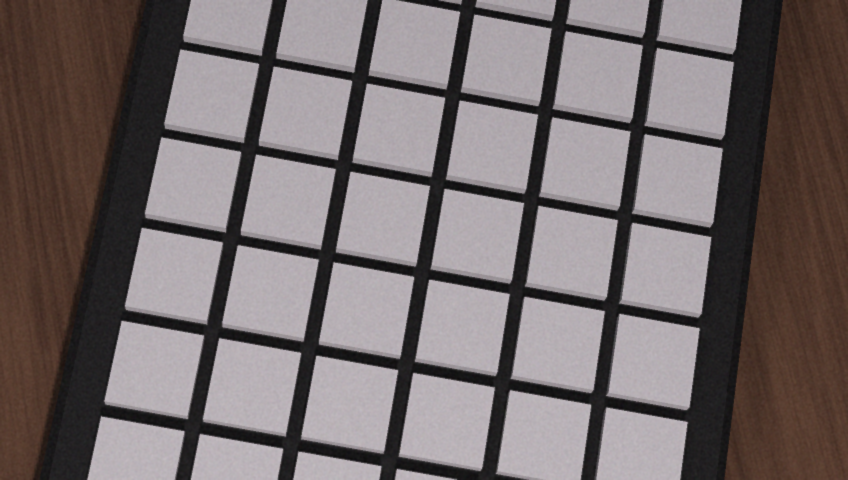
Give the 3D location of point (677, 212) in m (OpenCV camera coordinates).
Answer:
(0.051, -0.005, 0.402)

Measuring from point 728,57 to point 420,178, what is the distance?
0.228ft

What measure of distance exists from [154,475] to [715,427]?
109 mm

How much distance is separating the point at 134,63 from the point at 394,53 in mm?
53

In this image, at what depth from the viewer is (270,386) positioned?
38.6 cm

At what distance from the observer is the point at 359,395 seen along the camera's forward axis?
0.387 meters

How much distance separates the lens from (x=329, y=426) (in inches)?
15.14

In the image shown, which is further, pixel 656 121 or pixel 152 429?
pixel 656 121

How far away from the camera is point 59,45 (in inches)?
16.54

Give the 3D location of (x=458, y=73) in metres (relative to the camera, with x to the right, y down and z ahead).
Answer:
(0.007, -0.034, 0.410)

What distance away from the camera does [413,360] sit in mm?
392

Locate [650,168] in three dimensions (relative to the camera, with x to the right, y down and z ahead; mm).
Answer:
(45, -14, 404)

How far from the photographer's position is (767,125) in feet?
1.359

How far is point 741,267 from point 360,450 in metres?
0.085

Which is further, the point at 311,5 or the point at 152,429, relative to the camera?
the point at 311,5

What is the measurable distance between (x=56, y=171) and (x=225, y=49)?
43mm

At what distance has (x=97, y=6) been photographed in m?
0.423

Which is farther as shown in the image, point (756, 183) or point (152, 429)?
point (756, 183)

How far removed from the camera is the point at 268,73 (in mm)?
407

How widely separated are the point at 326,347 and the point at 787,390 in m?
0.096

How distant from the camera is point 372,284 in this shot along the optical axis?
0.393m
